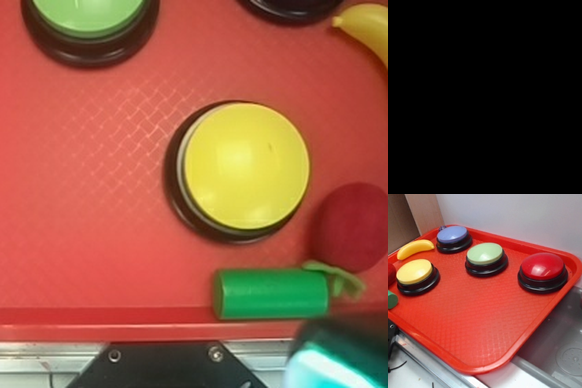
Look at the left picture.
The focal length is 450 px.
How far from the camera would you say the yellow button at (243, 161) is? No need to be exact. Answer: around 25 cm
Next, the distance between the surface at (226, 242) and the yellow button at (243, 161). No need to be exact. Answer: around 5 cm
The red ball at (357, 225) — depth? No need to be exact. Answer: around 27 cm
